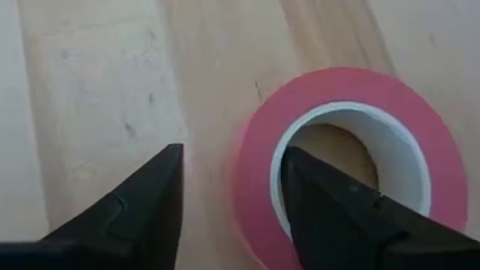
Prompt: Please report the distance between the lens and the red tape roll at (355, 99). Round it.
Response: 10 centimeters

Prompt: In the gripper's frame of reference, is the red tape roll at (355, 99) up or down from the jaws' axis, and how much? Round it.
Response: up by 2 centimeters

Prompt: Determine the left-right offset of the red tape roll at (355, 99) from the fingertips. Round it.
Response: right by 3 centimeters

